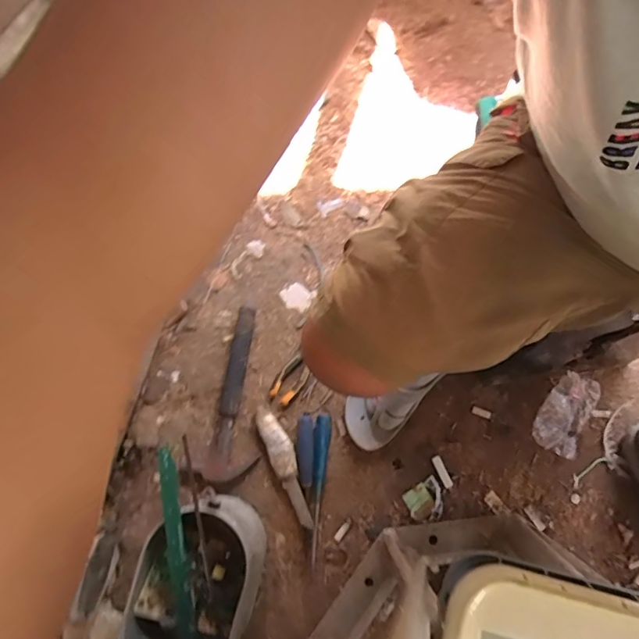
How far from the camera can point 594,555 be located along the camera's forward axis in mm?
722

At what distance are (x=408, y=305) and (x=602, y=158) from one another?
0.158 metres

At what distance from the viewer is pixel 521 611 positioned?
283 mm

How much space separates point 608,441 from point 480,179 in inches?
23.45

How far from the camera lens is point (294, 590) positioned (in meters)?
0.756

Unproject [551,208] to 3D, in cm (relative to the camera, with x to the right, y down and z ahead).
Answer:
(19.8, -9.4, 39.2)

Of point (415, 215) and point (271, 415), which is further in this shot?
point (271, 415)

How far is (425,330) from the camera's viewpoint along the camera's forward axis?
0.365 meters

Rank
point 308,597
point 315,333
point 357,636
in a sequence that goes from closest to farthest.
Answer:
point 315,333
point 357,636
point 308,597

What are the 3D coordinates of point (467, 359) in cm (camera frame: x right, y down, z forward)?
(13.4, 3.6, 41.6)

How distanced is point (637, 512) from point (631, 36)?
787 millimetres

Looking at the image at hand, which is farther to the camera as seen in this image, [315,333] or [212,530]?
[212,530]

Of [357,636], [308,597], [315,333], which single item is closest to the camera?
[315,333]

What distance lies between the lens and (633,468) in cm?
73.2

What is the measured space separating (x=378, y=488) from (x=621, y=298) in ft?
1.602

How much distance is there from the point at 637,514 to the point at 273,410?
1.997ft

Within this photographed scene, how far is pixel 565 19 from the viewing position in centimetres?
19.1

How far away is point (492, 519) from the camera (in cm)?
73.4

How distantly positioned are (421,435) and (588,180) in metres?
0.585

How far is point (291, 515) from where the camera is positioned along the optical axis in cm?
77.2

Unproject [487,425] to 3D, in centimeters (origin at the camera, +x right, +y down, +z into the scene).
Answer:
(28.6, 18.1, 78.6)

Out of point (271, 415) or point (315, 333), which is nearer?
point (315, 333)

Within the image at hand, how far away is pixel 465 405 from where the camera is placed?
2.628ft
